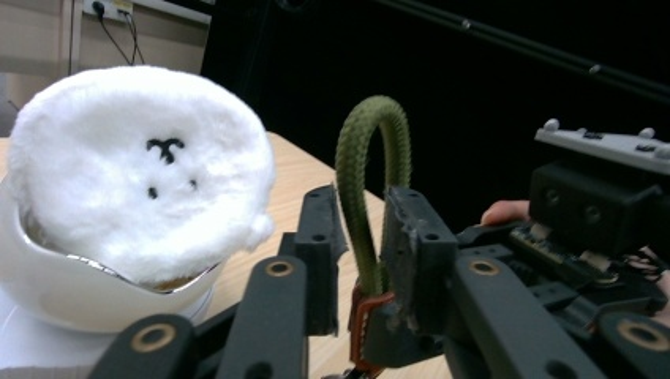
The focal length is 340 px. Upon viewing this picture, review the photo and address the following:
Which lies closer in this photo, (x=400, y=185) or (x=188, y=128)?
(x=400, y=185)

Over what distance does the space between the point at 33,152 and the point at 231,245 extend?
0.113 meters

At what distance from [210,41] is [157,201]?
123.4 centimetres

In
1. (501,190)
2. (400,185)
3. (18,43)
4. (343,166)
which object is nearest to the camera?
(343,166)

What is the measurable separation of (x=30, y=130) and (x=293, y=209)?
320 millimetres

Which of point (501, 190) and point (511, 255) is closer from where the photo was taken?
point (511, 255)

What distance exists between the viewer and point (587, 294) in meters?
0.139

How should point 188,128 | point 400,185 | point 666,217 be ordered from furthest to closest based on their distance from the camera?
point 188,128
point 666,217
point 400,185

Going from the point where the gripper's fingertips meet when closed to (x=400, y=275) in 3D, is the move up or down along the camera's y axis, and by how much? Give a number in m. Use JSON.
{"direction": "down", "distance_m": 0.018}

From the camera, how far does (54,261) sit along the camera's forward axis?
0.161 metres

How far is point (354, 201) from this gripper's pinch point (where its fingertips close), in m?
0.019

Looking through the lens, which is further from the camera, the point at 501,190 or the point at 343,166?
the point at 501,190

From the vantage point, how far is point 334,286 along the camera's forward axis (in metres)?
0.082

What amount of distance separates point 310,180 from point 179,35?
134.2cm

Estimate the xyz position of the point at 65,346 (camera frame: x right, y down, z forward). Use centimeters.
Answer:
(-15.6, 9.1, 19.7)

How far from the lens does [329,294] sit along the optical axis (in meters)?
0.079

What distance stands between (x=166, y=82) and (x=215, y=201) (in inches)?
3.10

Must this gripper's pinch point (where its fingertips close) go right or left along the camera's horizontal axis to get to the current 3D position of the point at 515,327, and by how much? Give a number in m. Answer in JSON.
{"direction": "right", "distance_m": 0.019}

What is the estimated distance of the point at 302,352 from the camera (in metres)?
0.050

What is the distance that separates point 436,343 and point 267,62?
1.376 metres

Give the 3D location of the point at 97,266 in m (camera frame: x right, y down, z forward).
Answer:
(-0.116, 0.037, 0.166)

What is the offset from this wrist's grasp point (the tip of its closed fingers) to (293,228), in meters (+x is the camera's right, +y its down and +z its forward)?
(-0.061, 0.040, 0.310)

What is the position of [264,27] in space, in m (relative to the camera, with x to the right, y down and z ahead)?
(-0.261, -0.603, 1.270)

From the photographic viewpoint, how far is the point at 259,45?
1.294 meters

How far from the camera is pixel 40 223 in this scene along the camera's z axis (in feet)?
0.540

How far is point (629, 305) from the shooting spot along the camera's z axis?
133 mm

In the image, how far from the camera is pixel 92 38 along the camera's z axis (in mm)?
1279
